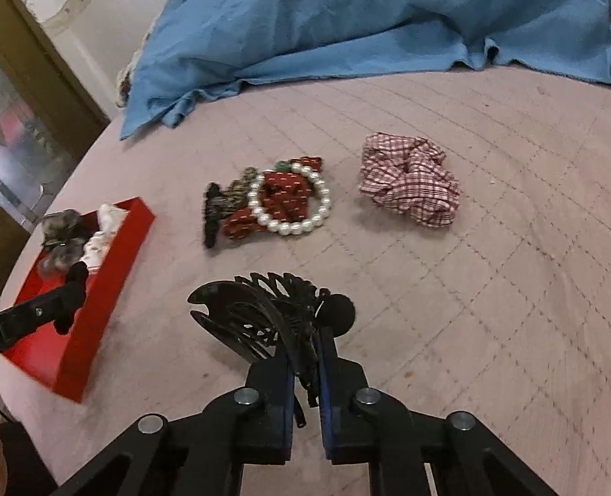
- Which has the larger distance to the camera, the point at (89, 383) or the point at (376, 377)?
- The point at (89, 383) is further away.
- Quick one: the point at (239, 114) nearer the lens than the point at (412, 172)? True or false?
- false
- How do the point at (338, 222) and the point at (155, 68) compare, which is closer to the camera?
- The closer one is the point at (338, 222).
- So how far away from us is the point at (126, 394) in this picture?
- Looks like 8 inches.
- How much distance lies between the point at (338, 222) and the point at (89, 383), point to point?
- I'd say 11 inches.
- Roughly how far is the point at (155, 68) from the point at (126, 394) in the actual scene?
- The distance is about 25 inches.
